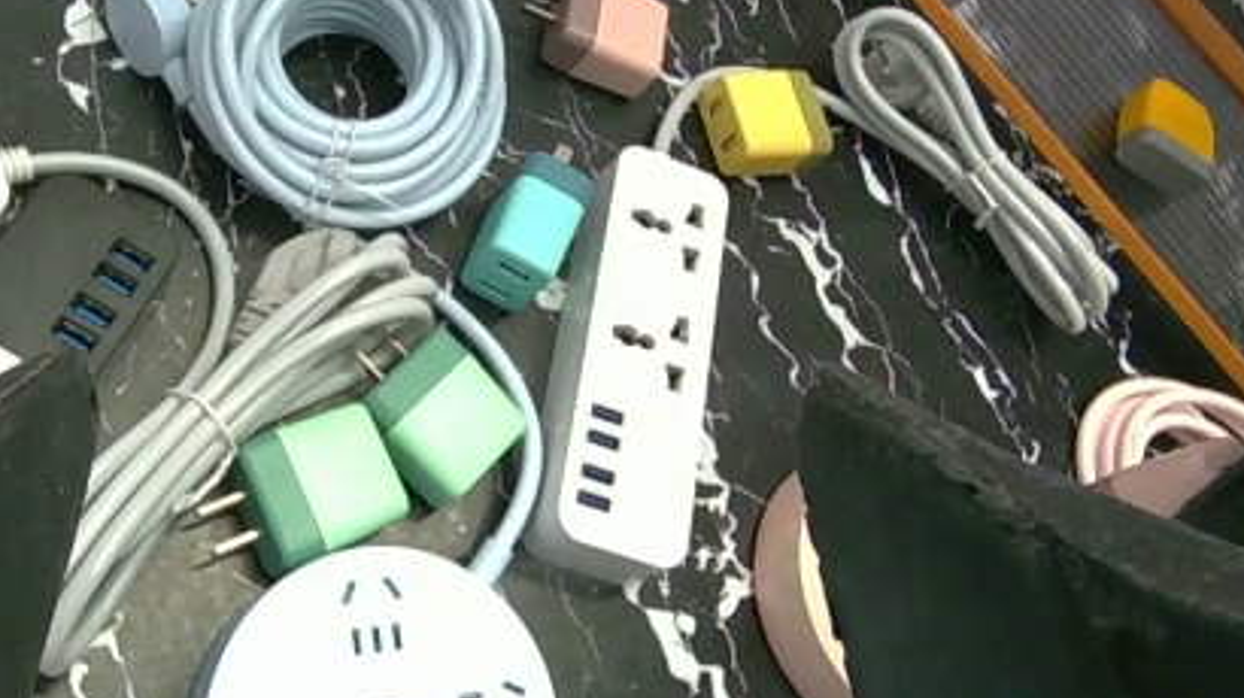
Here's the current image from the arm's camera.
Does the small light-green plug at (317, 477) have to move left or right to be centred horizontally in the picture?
right
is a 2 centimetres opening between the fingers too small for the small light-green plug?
yes
